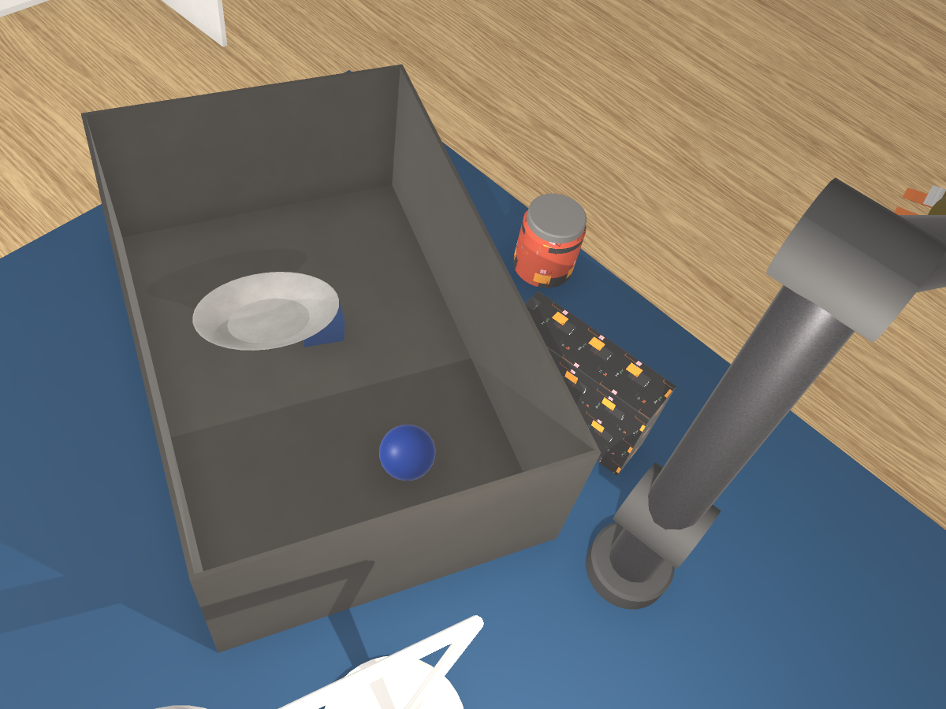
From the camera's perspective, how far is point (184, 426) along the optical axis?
1.090m

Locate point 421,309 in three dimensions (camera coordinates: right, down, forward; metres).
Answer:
(-0.071, -0.061, 1.232)

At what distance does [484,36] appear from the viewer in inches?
102.30

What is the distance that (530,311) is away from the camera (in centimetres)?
107.5

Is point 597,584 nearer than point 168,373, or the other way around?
point 597,584

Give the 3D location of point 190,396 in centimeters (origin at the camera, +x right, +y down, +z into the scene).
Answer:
(-35.0, 5.2, 111.4)

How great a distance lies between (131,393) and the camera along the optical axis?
3.640ft

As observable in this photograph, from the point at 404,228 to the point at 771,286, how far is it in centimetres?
121.3

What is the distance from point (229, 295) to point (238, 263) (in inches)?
3.98

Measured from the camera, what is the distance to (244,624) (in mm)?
911

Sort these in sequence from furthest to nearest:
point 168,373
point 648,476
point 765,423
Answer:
point 168,373 > point 648,476 > point 765,423

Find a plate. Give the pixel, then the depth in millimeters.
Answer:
(266, 310), 1138 millimeters

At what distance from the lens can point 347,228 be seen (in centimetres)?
129.6

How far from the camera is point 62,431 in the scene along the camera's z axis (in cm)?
107.0

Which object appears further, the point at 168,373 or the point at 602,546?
the point at 168,373

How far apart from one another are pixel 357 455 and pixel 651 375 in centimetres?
36.6

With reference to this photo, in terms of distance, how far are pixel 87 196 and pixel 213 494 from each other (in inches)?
51.61

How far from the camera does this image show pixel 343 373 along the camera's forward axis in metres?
1.160
